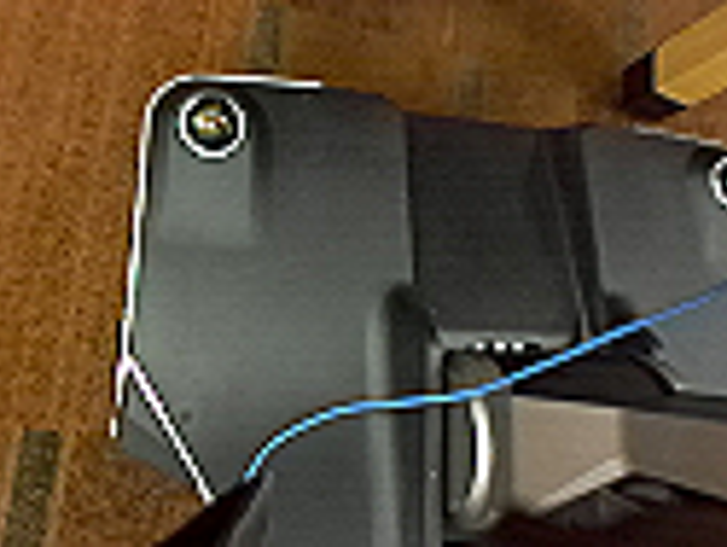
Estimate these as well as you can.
The picture puts the point at (136, 450) at a depth of 0.40 meters.
The point at (37, 276) appears at a camera distance of 0.64 meters.
The depth of the point at (479, 520) is 0.36 meters.
Of the point at (218, 398) and the point at (584, 43), the one farther from the camera is the point at (584, 43).
Measured from the camera, the farther of the point at (671, 154) and the point at (299, 61) is the point at (299, 61).
